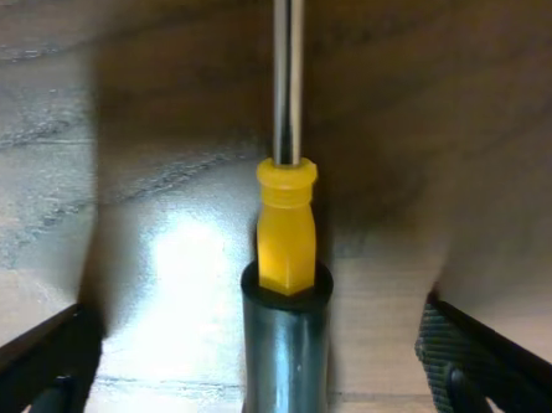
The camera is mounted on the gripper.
EE-frame vertical error the thin metal shaft near (290, 63)	up 6.2cm
EE-frame vertical error the yellow handle near (285, 226)	up 3.6cm
EE-frame vertical error the screwdriver near (285, 282)	up 2.6cm
